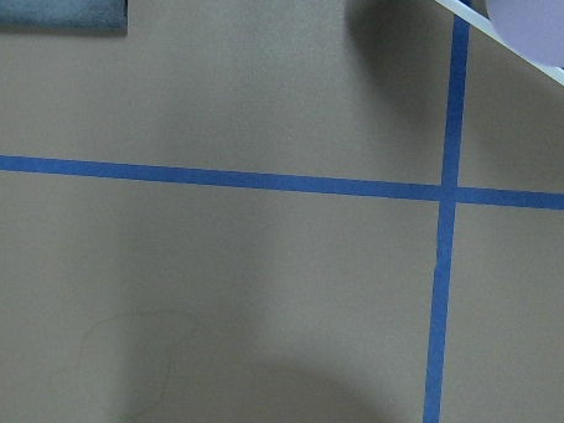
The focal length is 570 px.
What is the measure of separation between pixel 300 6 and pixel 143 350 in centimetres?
24.4

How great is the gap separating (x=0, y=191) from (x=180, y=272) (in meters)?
0.13

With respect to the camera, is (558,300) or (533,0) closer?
(533,0)

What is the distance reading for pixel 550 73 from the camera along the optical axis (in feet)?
1.19

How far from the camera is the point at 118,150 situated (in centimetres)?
37.2

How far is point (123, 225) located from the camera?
37.0 centimetres

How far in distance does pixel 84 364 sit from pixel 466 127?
0.943 feet

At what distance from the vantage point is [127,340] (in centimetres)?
36.7

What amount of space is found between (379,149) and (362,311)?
0.10 m

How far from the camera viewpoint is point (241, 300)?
36.7cm

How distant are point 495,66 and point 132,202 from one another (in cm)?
24.5

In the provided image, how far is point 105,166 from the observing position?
14.60 inches

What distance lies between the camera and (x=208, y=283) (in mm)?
367

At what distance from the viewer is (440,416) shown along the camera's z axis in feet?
1.19

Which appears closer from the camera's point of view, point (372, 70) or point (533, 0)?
point (533, 0)

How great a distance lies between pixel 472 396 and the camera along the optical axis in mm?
361

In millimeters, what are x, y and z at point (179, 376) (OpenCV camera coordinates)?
(-66, 107, 366)

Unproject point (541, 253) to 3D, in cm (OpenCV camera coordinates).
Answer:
(15.8, 2.6, 36.3)

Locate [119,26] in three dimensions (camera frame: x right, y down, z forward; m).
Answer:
(-0.106, -0.121, 0.370)

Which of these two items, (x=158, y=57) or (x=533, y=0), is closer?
(x=533, y=0)
